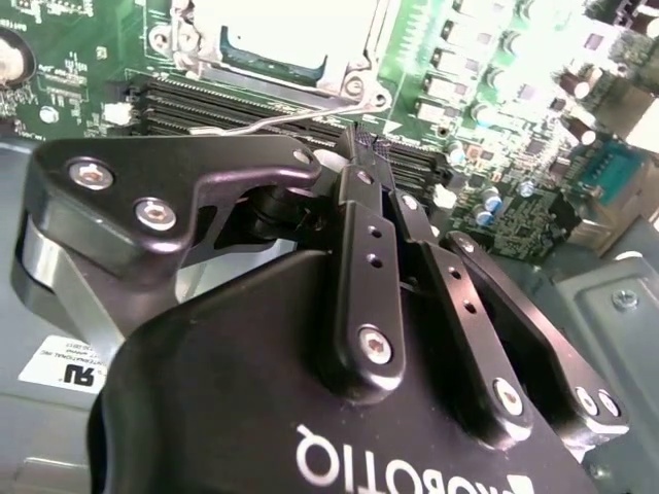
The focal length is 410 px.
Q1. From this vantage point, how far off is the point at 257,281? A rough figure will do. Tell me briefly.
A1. Roughly 8 cm.

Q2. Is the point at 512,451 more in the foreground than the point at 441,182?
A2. Yes

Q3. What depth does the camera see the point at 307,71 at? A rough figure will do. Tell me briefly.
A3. Close to 17 cm.

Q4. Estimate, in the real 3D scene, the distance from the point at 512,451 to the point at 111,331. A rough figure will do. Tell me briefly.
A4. Estimated: 7 cm.

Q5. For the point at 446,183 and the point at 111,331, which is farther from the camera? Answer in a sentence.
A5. The point at 446,183, it's more distant.

